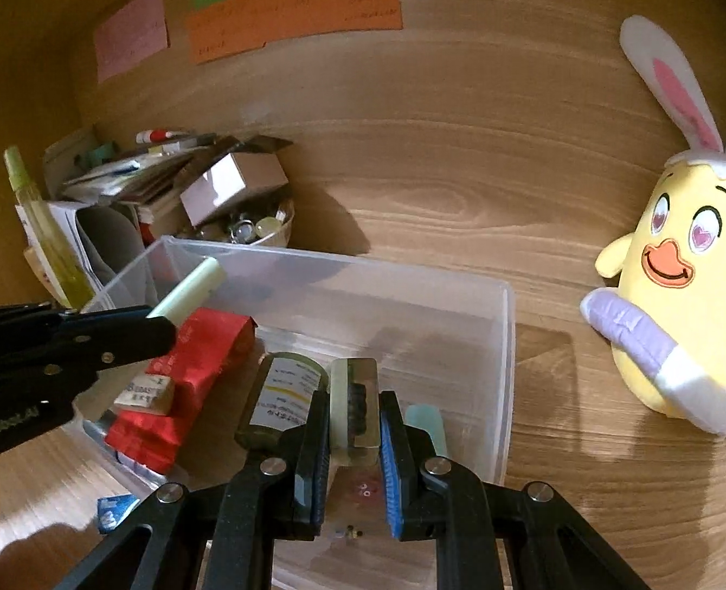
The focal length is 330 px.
Range to the surface at (232, 162), in cm?
Answer: Depth: 23.6cm.
Which is nearer in depth, the surface at (329, 308) or the surface at (91, 355)?
Answer: The surface at (91, 355) is closest.
distance camera the surface at (402, 520)
Use cm.
Answer: 6.0cm, roughly.
For the surface at (156, 471) and the surface at (123, 324), how much farther from the camera is the first, in cm?
Answer: About 2.4cm.
Tell me how far into the scene the surface at (531, 223) sits, measured from the camera. Use cm.
Answer: I'd estimate 25.8cm.
From the surface at (91, 355), how far is the surface at (232, 162), in cm?
Answer: approx 19.1cm
Calculate the distance from the surface at (156, 471) to the surface at (123, 324). Use cm.
Answer: roughly 8.8cm
